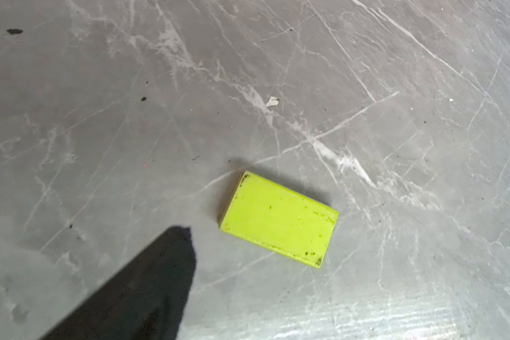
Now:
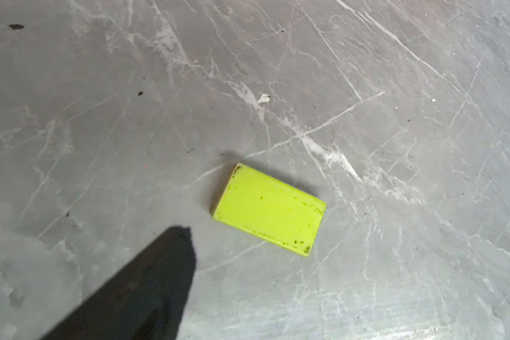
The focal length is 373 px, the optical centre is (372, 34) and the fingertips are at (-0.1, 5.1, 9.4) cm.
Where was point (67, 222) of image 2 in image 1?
[70, 234]
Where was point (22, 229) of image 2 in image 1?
[25, 242]
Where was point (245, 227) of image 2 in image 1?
[253, 238]
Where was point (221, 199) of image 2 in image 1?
[228, 209]
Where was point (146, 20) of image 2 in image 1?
[148, 21]
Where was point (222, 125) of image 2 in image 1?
[229, 131]
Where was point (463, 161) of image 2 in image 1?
[482, 164]
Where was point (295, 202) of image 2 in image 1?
[306, 211]
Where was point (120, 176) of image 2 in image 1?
[123, 185]
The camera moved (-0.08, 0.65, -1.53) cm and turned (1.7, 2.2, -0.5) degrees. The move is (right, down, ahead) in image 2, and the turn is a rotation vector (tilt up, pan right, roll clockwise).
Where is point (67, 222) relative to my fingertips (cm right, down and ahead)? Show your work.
In image 1: (70, 234)
Lens distortion: small
With the camera's turn undone = (70, 234) rotated by (-1.7, -2.2, 0.5) degrees = (38, 253)
Parallax in y = 253 − 222 = 31 px
Pixels from centre = 253 − 34 = 219 px
Depth = (focal length × move down − pixels from centre × move ahead) ÷ parallax = (373 × 0.65 − 219 × (-1.53)) ÷ 31 = (242.45 − (-335.07)) ÷ 31 = 577.52 ÷ 31 = 18.6 cm
Right of the camera ≈ -15.2 cm
Down from the camera ≈ 8.8 cm
Offset = (right, down, depth) − fingertips = (-15.2, 8.8, 18.6) − (-0.1, 5.1, 9.4) = (-15.1, 3.7, 9.2) cm
Is that point where the fingertips would close? no
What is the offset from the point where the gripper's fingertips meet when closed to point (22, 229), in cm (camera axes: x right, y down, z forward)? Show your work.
In image 1: (25, 242)
Lens distortion: small
With the camera's turn undone = (25, 242) rotated by (-1.7, -2.2, 0.5) degrees = (-11, 262)
Parallax in x = -11 − 22 = -33 px
Pixels from centre = -11 − 372 = -383 px
Depth = (focal length × move right − pixels from centre × move ahead) ÷ parallax = (373 × (-0.08) − (-383) × (-1.53)) ÷ (-33) = (-29.84 − 585.99) ÷ (-33) = -615.83 ÷ (-33) = 18.7 cm
Right of the camera ≈ -17.6 cm
Down from the camera ≈ 9.2 cm
Offset = (right, down, depth) − fingertips = (-17.6, 9.2, 18.7) − (-0.1, 5.1, 9.4) = (-17.5, 4.1, 9.3) cm
Is that point where the fingertips would close? no
